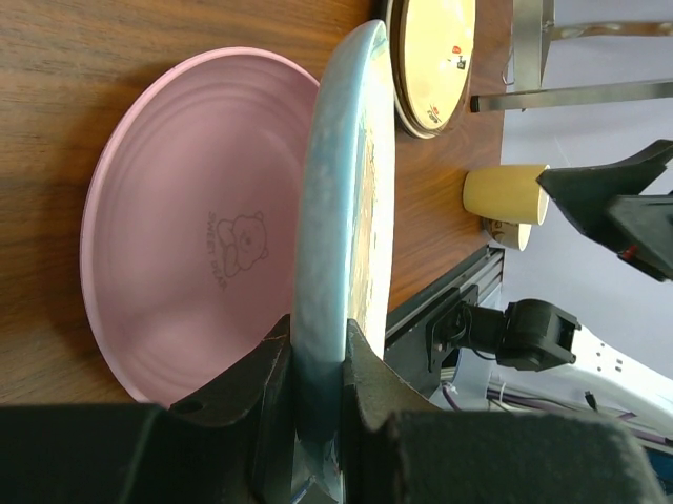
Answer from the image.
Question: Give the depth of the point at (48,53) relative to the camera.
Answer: 15.1 cm

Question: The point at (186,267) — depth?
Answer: 21.4 cm

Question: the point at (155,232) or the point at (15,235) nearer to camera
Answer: the point at (15,235)

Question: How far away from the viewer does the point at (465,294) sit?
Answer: 62.4 cm

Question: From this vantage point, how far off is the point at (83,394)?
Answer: 17.8 cm

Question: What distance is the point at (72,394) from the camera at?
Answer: 17.3 cm

